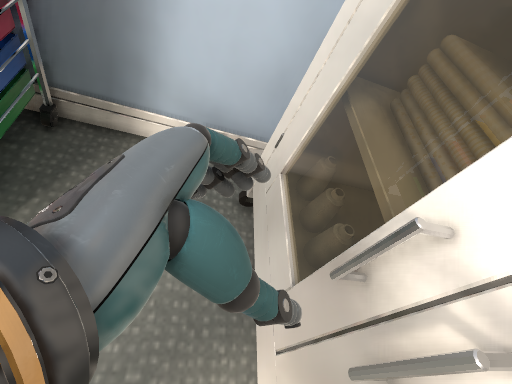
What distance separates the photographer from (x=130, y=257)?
7.6 cm

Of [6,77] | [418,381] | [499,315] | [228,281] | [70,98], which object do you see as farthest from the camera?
[70,98]

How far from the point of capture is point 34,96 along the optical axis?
701 millimetres

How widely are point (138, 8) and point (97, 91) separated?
0.252m

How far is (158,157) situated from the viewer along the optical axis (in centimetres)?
10.4

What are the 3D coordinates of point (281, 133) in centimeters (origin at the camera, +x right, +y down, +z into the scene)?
(5.3, -12.2, 57.3)

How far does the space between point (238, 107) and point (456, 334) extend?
689 mm

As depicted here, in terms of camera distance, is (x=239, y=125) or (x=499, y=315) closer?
(x=499, y=315)

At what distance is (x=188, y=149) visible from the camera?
0.116 meters

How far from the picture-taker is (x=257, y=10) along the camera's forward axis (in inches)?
22.43

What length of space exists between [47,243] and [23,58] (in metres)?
0.749

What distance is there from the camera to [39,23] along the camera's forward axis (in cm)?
57.9

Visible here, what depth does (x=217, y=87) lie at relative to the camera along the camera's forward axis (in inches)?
27.91

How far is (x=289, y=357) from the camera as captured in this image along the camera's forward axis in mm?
375

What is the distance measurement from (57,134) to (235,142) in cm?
75.8

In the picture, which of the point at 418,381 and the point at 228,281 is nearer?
the point at 228,281

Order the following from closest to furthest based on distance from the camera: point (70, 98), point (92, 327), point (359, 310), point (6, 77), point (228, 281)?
point (92, 327)
point (228, 281)
point (359, 310)
point (6, 77)
point (70, 98)

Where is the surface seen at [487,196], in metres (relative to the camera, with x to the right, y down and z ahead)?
(0.151, 0.003, 0.180)

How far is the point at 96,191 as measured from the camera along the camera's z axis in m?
0.086

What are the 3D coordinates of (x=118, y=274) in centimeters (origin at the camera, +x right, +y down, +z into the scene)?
(-3.6, 2.2, 7.2)

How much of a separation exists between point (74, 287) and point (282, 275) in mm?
404

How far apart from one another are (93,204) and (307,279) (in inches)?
13.04

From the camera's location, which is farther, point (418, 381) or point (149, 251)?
point (418, 381)
